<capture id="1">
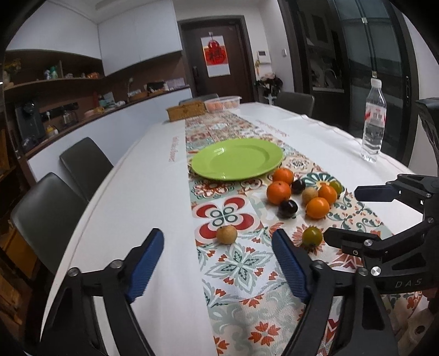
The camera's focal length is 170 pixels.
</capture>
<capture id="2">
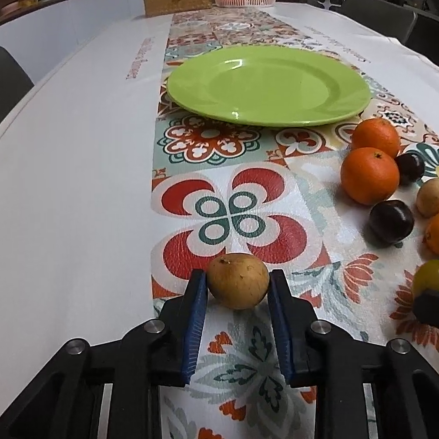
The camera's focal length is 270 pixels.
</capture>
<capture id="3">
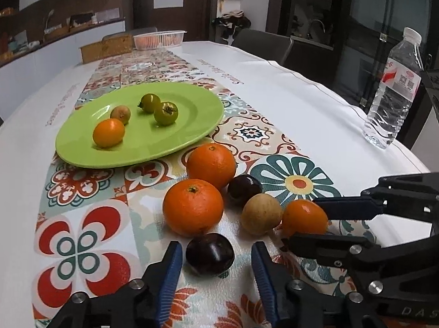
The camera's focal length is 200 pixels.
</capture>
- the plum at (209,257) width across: 2.9 centimeters
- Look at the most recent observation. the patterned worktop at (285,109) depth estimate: 29.3 centimeters
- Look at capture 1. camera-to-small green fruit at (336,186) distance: 23.4 centimeters
